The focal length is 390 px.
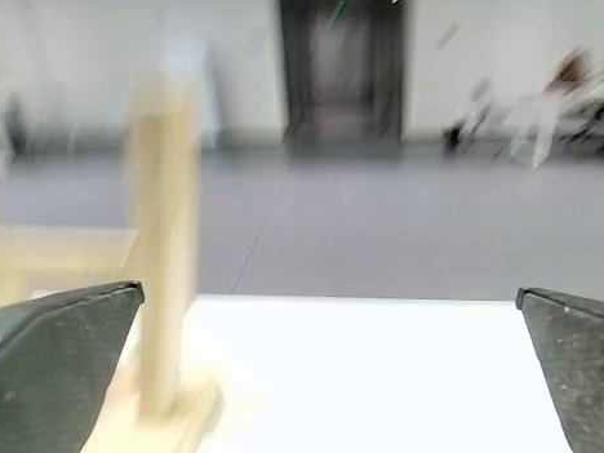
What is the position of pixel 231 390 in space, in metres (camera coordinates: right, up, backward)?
(-0.057, -0.132, -0.308)

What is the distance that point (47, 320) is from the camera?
6.8cm

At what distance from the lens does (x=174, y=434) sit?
272 mm

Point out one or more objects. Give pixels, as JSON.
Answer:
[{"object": "stool", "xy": [163, 260]}]

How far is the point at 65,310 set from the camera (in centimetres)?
7.3

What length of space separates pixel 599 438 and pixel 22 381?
9.5 centimetres

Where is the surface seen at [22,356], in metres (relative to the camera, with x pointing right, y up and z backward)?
(-0.042, -0.020, -0.061)

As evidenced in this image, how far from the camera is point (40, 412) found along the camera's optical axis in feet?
0.211

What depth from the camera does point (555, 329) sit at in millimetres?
76

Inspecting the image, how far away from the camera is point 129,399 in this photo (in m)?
0.305

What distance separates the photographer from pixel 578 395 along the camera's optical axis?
6.7 cm

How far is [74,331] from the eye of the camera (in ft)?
0.244

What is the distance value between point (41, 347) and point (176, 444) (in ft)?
0.795
